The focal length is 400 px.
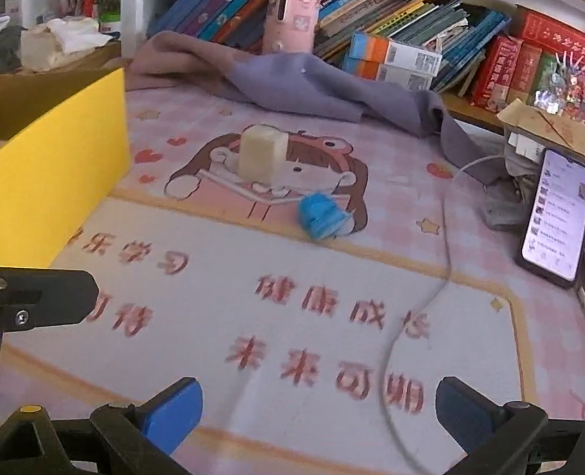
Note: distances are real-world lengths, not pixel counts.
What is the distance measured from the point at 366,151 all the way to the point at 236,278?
278 mm

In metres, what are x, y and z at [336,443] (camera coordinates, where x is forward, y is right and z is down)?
(0.216, 0.025, 0.120)

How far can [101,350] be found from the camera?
0.245 metres

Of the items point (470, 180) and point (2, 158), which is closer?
point (2, 158)

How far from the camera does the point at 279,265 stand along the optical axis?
0.326 meters

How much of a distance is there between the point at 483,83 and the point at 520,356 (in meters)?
0.511

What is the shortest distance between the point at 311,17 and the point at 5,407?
0.628 meters

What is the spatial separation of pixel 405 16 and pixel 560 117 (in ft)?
0.972

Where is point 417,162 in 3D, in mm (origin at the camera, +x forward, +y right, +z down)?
(506, 160, -100)

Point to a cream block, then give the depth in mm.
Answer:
(261, 151), 395 mm

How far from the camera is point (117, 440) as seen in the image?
0.067m

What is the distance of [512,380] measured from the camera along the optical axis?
260 millimetres

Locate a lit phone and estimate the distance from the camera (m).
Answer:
(556,211), 0.374 m

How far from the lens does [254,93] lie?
0.551 meters

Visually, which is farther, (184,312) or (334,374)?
(184,312)

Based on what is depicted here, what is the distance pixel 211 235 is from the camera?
34.5 cm

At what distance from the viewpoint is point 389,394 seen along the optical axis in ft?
0.804

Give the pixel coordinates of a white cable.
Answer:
(449, 274)

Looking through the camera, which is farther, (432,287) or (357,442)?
(432,287)

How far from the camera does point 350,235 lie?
0.367 metres
